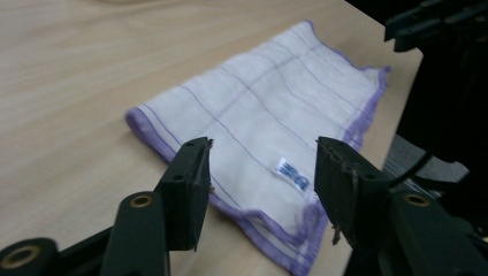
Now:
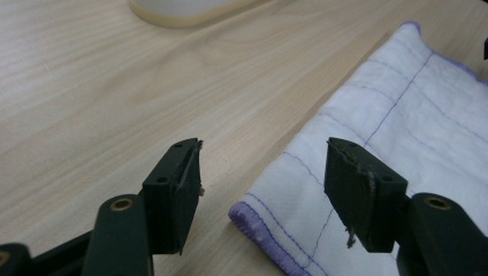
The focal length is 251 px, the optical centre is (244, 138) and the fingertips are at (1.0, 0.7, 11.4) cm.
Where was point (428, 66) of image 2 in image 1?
[314, 50]
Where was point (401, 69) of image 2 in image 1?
[290, 48]
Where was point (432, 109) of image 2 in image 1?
[309, 77]
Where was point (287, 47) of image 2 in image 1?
[203, 27]
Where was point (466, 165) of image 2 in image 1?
[328, 114]
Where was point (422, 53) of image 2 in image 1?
[312, 42]
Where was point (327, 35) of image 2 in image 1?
[240, 23]
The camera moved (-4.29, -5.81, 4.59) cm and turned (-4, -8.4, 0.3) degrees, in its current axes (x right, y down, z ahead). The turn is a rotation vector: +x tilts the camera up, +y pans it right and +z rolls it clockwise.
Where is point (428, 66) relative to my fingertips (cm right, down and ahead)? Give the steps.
Match in image 1: (314, 50)
Lens distortion: small
Corrected for the turn = (314, 50) rotated by (4, 8.4, -0.3) degrees = (358, 24)
Disparity in x = 358 - 428 = -70 px
Pixels from centre = 358 - 244 = 114 px
Depth = (focal length · move right - pixels from centre · move ahead) / disparity = (251 · (-4.29) - 114 · 4.59) / (-70) = (-1076.79 - 523.26) / (-70) = -1600.05 / (-70) = 22.9 cm
Right of the camera ≈ 17.1 cm
Down from the camera ≈ -6.7 cm
From the fingertips = (right, down, depth) - fingertips = (17.1, -6.7, 22.9) - (1.0, 0.7, 11.4) = (16.1, -7.4, 11.5) cm
Would closing now pinch that exact spot? no
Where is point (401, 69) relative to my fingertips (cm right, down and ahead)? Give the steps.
Match in image 1: (290, 48)
Lens distortion: small
Corrected for the turn = (290, 48) rotated by (4, 8.4, -0.3) degrees = (331, 23)
Disparity in x = 331 - 401 = -70 px
Pixels from centre = 331 - 244 = 87 px
Depth = (focal length · move right - pixels from centre · move ahead) / disparity = (251 · (-4.29) - 87 · 4.59) / (-70) = (-1076.79 - 399.33) / (-70) = -1476.12 / (-70) = 21.1 cm
Right of the camera = (x - centre x) · depth / focal length = (401 - 244) · 21.1 / 251 = 13.2 cm
Down from the camera = (y - centre y) · depth / focal length = (69 - 138) · 21.1 / 251 = -5.8 cm
From the fingertips = (right, down, depth) - fingertips = (13.2, -5.8, 21.1) - (1.0, 0.7, 11.4) = (12.2, -6.5, 9.7) cm
Would closing now pinch that exact spot? no
